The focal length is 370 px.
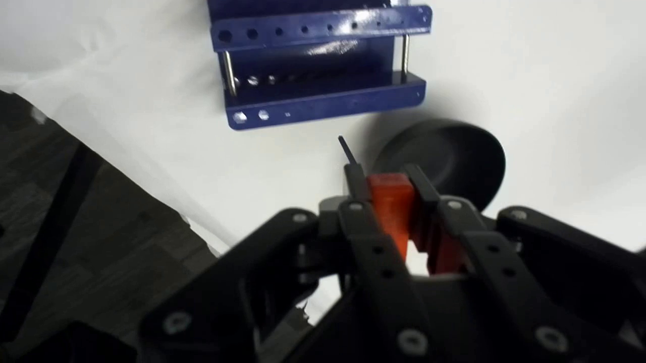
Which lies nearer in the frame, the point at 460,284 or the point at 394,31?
the point at 460,284

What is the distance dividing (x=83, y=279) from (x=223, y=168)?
144.7 centimetres

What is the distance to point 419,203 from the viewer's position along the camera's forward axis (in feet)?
0.467

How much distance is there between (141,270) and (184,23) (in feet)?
4.763

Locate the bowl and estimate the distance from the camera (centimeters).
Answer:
(459,156), 45.8 centimeters

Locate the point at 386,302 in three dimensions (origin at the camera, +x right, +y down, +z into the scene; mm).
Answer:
(13, 25, 78)

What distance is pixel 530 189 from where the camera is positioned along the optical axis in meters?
0.547

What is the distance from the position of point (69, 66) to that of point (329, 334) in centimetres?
37.4

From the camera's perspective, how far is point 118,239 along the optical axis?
145.8 centimetres

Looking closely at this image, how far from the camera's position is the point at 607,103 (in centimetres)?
50.9

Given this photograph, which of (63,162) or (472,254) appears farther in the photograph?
(63,162)

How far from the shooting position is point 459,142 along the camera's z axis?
0.443m

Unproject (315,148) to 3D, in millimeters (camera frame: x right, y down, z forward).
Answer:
(-12, -42, 445)

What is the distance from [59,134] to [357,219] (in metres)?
1.374

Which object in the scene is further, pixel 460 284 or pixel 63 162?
pixel 63 162

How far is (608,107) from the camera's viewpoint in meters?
0.513

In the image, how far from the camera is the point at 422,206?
137 millimetres

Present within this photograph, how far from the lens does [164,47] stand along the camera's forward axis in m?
0.354
